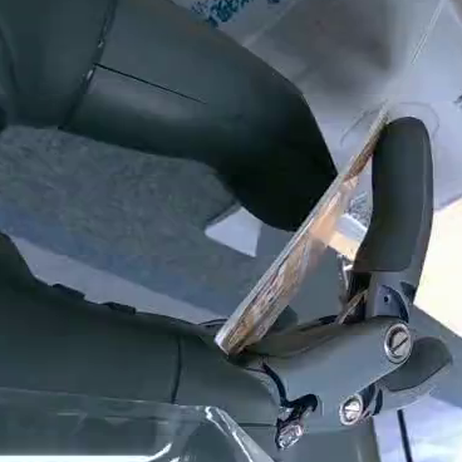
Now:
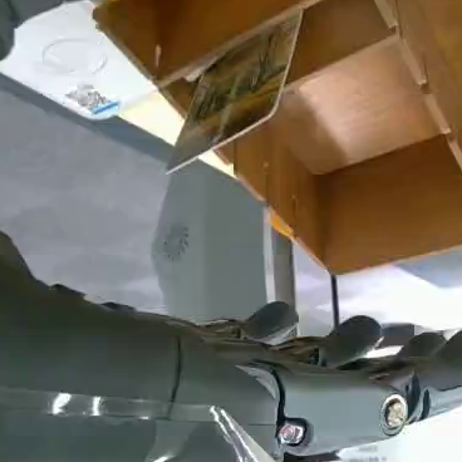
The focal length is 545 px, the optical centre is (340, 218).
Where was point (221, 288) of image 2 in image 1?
[311, 456]
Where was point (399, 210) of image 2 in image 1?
out of view
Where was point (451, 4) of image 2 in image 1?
out of view
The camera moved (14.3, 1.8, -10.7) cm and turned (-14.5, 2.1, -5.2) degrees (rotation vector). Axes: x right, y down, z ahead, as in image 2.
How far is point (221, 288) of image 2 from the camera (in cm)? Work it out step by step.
Same point in image 1: (311, 456)
Lens distortion: small
Corrected for the turn = (311, 456) rotated by (14.5, -2.1, 5.2) degrees = (280, 302)
Shift in x = 280 - 221 = 59 px
Pixels from centre = 280 - 340 = -60 px
Depth = (focal length * move right - pixels from centre * move ahead) / shift = (545 * 14.3 - (-60) * (-10.7)) / 59 = (7793.5 - 642) / 59 = 7151.5 / 59 = 121.2 cm
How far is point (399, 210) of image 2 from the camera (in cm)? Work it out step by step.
Same point in image 1: out of view, so can't triangulate
Estimated depth ≈ 27.7 cm
